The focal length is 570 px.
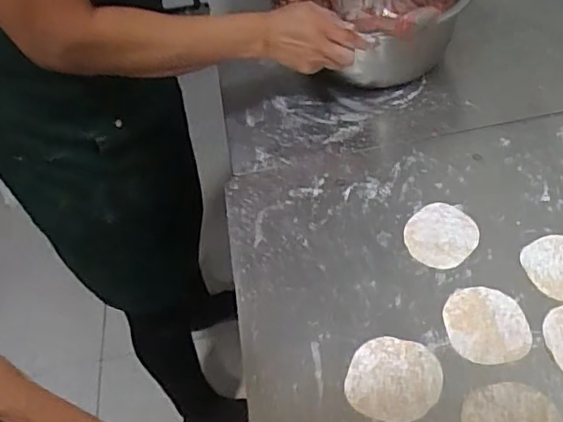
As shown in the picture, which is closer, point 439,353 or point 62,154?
point 439,353

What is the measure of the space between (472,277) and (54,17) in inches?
19.72

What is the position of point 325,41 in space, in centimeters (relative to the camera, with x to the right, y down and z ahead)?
(5.6, -21.3, 71.3)

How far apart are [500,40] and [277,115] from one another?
38.7cm

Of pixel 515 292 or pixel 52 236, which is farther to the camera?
pixel 52 236

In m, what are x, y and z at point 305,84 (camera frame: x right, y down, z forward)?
(0.037, -0.186, 0.839)

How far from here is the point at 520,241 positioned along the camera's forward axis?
60.6cm

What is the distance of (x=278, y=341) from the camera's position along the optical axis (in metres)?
0.576

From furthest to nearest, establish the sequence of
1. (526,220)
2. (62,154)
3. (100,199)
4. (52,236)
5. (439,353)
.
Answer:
(52,236)
(100,199)
(62,154)
(526,220)
(439,353)

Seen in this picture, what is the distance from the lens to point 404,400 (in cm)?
51.1

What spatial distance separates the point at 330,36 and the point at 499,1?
340mm

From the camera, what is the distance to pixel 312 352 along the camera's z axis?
1.839ft

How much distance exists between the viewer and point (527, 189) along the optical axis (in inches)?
25.56

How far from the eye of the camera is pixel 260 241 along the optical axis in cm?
65.3

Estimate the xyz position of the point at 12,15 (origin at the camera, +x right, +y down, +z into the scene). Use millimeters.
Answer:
(-264, -195, 612)

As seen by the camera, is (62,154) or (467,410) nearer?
(467,410)

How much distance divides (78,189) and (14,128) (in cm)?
11.3

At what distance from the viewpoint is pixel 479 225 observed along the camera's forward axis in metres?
0.631

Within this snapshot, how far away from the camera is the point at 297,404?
0.529 m

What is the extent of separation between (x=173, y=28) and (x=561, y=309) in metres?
0.518

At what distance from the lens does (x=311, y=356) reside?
1.832 ft

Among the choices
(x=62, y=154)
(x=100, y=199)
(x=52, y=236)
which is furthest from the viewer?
(x=52, y=236)

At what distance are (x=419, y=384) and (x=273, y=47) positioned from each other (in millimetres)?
435
